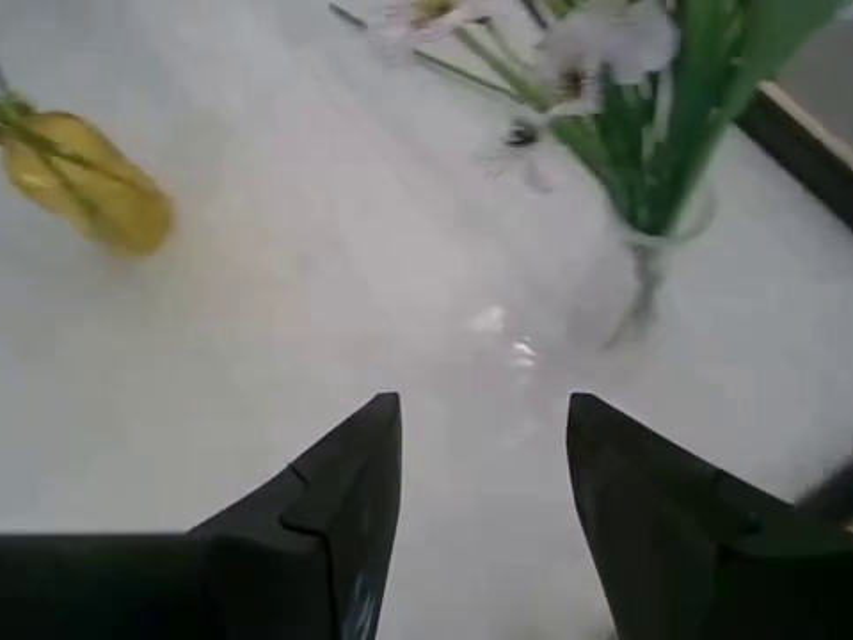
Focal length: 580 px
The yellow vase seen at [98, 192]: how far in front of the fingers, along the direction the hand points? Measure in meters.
0.30 metres
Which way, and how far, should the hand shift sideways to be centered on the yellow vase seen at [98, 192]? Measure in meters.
left: 0.24 metres
